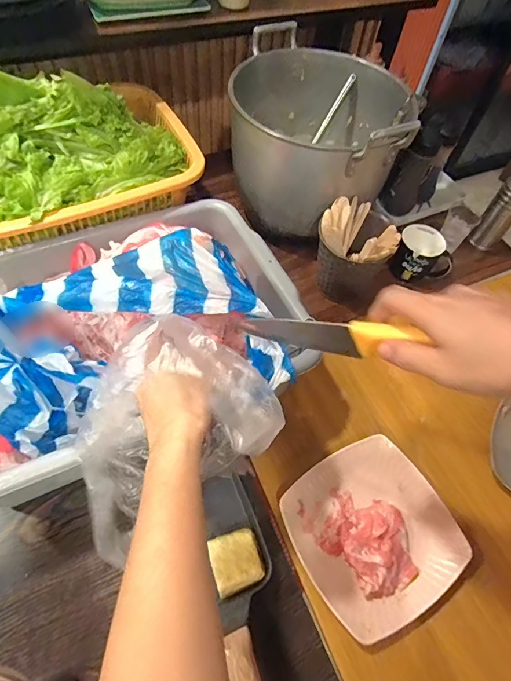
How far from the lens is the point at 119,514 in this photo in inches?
16.34

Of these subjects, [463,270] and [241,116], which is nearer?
[241,116]

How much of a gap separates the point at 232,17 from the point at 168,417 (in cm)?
73.6

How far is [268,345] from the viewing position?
464 millimetres

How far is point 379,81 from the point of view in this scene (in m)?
0.75

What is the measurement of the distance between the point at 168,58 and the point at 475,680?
138.8 cm

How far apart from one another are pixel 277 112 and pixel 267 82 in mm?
69

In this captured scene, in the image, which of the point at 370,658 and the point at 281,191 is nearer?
the point at 370,658

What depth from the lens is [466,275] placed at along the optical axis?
85.0 cm

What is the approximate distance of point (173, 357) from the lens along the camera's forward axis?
352mm

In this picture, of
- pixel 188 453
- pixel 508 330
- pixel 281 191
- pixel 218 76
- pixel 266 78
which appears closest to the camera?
pixel 508 330

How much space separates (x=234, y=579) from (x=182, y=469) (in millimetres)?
241

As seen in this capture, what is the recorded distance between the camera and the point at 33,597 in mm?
493

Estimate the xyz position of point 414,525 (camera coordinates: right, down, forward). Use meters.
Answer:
(0.222, 0.259, 0.556)

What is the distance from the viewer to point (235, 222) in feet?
2.16

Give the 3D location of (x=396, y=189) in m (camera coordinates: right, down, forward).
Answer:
(0.307, -0.330, 0.865)

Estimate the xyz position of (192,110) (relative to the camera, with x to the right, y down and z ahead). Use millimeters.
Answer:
(-192, -700, 1211)

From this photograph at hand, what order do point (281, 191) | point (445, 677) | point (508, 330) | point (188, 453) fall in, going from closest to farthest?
point (508, 330)
point (188, 453)
point (445, 677)
point (281, 191)

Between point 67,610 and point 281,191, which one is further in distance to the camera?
point 281,191

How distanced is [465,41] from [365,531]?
2.47m

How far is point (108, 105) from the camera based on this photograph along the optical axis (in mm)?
642

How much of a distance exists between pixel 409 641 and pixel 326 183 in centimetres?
68.9

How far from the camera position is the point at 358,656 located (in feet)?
1.60
